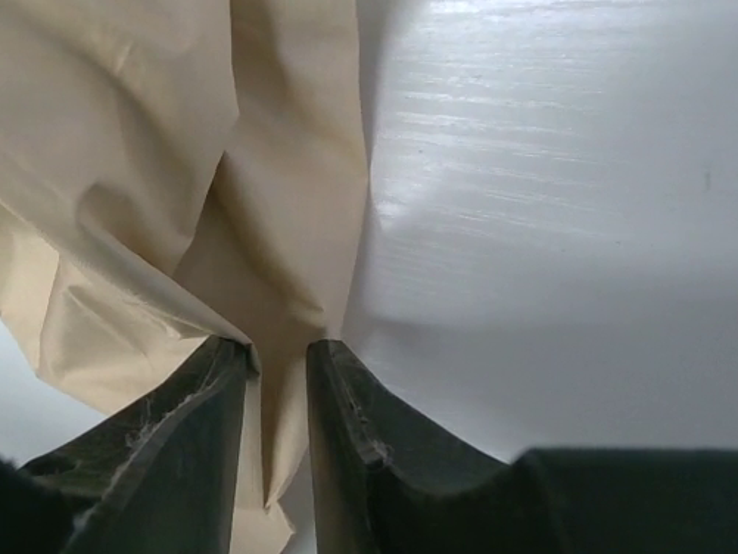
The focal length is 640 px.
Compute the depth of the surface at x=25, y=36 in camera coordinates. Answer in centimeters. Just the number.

9.5

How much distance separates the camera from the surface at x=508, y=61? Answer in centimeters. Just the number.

13.6

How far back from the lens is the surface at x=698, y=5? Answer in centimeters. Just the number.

12.2

